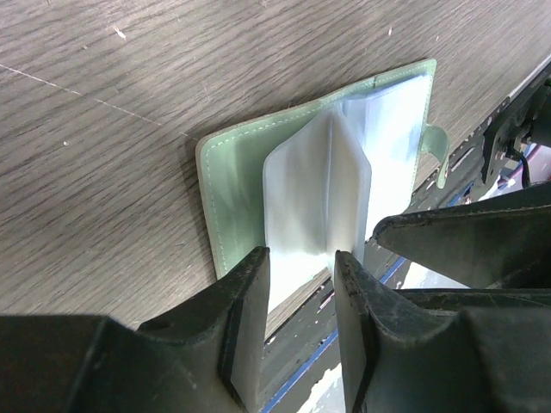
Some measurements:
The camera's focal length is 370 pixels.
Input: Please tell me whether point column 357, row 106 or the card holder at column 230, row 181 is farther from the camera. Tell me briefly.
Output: Probably point column 357, row 106.
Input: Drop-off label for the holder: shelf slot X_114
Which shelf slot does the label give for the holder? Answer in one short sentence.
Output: The label gives shelf slot X_114 for the holder.
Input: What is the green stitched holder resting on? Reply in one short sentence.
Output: The green holder is resting on a grey wood-grain surface.
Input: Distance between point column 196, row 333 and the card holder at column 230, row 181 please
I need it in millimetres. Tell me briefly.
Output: Somewhere around 86 millimeters.
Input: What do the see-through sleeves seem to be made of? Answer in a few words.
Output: Thin, flexible plastic
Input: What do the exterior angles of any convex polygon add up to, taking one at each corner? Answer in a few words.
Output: 360 degrees
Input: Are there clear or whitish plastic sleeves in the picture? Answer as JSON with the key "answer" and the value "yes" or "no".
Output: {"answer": "yes"}
